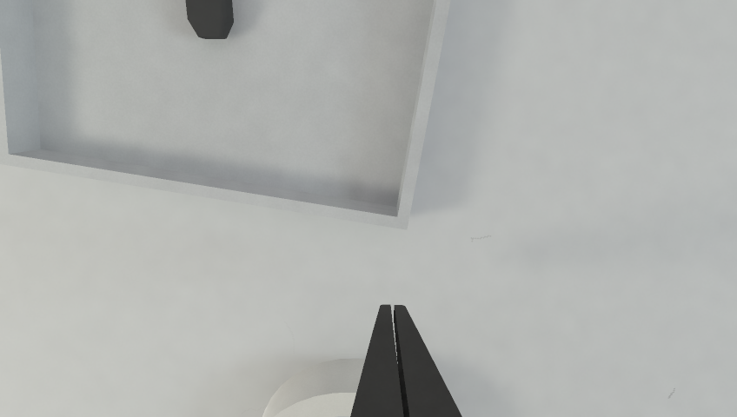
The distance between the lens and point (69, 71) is 17 cm.
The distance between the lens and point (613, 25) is 16 cm.
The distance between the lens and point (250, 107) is 17 cm.
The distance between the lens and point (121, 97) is 17 cm.
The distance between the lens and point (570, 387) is 20 cm.
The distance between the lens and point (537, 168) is 17 cm.
